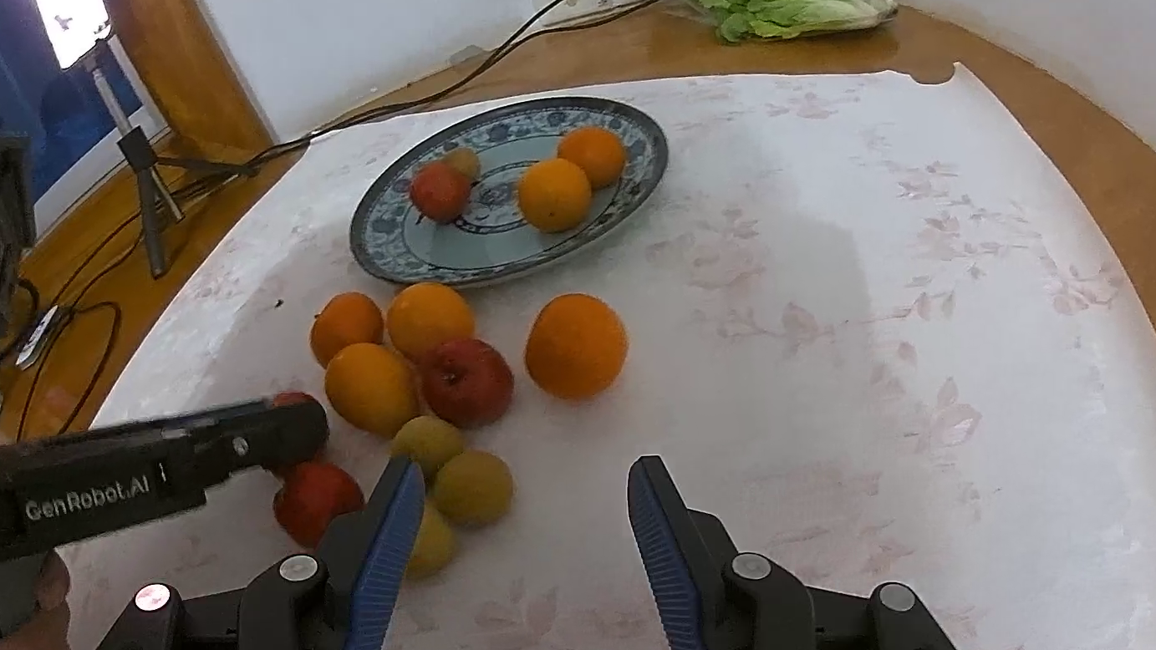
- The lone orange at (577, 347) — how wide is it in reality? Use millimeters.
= 32
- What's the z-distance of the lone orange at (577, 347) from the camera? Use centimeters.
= 16.1
